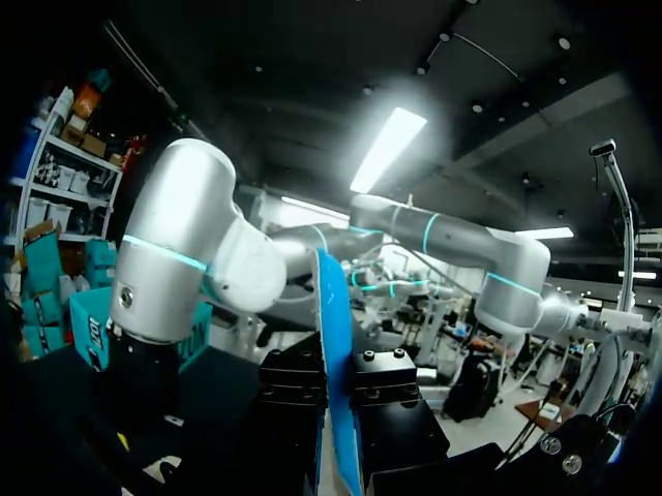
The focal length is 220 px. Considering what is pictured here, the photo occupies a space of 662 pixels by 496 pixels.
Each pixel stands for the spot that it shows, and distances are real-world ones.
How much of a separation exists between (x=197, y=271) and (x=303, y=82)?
2.731 meters

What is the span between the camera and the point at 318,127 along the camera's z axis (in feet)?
9.221

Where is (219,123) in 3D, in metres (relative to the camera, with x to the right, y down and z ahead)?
(-1.934, -2.157, 2.758)

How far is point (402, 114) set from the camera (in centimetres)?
141.4

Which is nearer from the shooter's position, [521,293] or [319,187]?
[521,293]

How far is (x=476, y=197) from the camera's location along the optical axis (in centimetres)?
313.5

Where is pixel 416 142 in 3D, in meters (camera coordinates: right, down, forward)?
(1.020, -1.436, 2.415)

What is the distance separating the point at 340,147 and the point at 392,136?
5.358 ft

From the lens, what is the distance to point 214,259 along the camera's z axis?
0.186m

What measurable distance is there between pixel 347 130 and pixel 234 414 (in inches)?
124.18

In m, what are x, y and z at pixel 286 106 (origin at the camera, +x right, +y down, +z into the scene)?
(-0.709, -2.050, 2.490)

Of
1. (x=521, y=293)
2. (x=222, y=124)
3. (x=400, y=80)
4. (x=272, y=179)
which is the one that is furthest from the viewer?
(x=272, y=179)

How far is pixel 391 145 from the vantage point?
1838 mm

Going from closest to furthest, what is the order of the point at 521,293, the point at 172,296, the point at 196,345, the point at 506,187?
the point at 172,296
the point at 521,293
the point at 196,345
the point at 506,187

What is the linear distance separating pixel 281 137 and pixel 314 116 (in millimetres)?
1033

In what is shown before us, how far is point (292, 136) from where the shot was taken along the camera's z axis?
3.224 m

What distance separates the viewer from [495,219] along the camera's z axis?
11.314 ft

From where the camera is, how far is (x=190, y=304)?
15.9 centimetres

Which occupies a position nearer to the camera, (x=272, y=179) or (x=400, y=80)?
(x=400, y=80)

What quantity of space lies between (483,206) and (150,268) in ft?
14.125

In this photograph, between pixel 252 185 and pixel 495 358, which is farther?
pixel 252 185

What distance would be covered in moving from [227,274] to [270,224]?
4.951 metres

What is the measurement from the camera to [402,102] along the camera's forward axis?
1864mm
